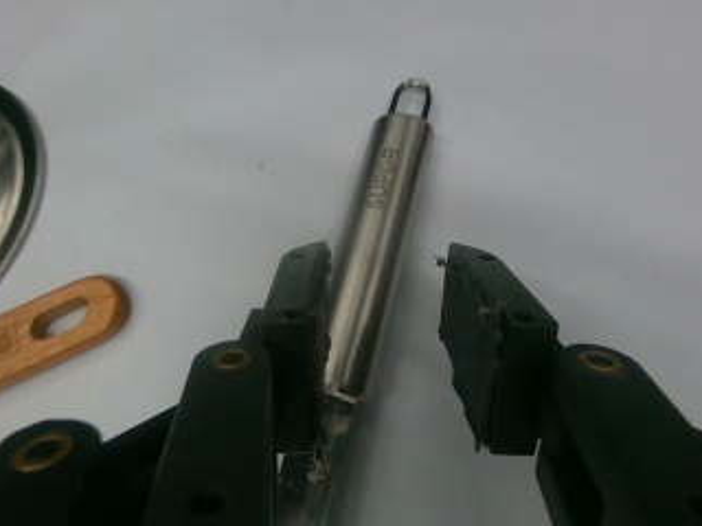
Does the handle @ column 376, row 242 or the surface at column 7, row 71 sit farther from the camera?
Answer:
the surface at column 7, row 71
quick q: the surface at column 578, row 36 under 13 centimetres from the cam?
Answer:
no
how much further is the surface at column 12, row 172 than the surface at column 95, row 402 from the cam
Answer in cm. Roughly is fine. Write numbers in words.
Answer:
three centimetres
what is distance between the handle @ column 376, row 242 and the surface at column 12, row 172
Answer in cm. Roughly is fine. Write numbers in words.
Answer:
fifteen centimetres
Which one is closer to the lens, the surface at column 262, row 40 or the surface at column 97, row 470, in this image?
Answer:
the surface at column 97, row 470
Give the depth of the surface at column 275, row 119 relative to the camera. Answer in cm. Roughly is fine. Write numbers in words.
Answer:
nineteen centimetres
I want to know how far the surface at column 7, row 71 is from the surface at column 97, row 470. Answer in cm. Roughly is fine. Write numbers in words.
Answer:
twenty-four centimetres
